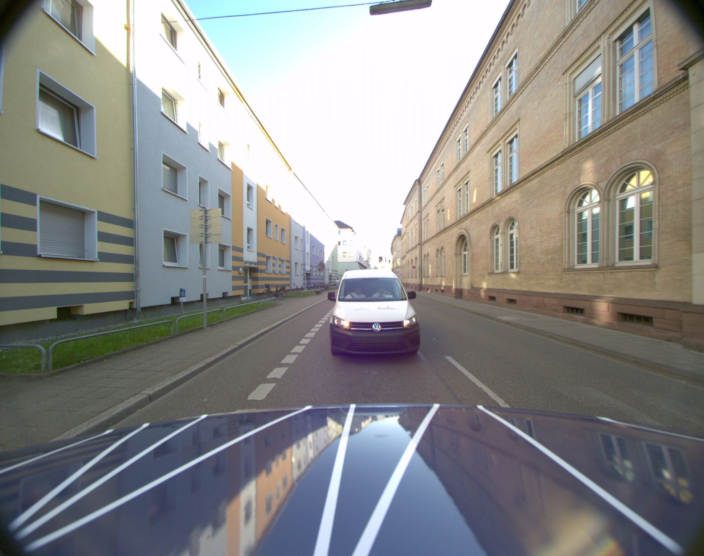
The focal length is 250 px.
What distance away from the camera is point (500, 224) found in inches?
508

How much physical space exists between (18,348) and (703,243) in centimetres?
1406

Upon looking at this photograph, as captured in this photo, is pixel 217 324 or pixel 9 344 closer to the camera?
pixel 9 344

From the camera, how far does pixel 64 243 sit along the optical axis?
20.3ft

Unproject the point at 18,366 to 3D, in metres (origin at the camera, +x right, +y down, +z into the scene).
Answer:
(-5.64, 1.44, 4.16)

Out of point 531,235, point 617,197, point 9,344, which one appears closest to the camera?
point 9,344

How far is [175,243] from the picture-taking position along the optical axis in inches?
398

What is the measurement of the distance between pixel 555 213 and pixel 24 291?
50.0 ft

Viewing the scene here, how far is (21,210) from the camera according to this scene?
5172 mm

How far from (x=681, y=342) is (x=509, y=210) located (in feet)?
27.1

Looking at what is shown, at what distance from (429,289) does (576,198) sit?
1956 centimetres

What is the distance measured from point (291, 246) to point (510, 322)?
1977 centimetres

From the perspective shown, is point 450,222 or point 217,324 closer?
point 217,324

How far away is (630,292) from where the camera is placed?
6.58 meters

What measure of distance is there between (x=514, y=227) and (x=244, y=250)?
14.9 m

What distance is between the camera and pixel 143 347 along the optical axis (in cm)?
550

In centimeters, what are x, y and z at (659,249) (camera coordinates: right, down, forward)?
(734, -74, 592)

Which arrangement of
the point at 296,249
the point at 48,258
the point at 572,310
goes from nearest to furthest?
the point at 48,258, the point at 572,310, the point at 296,249

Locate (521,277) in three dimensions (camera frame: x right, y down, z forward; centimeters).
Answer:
(761, -14, 1120)

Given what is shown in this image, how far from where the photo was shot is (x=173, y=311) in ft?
31.7

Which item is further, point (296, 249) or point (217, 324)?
point (296, 249)

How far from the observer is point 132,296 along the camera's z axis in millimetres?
7767

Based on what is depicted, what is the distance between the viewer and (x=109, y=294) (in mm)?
7050
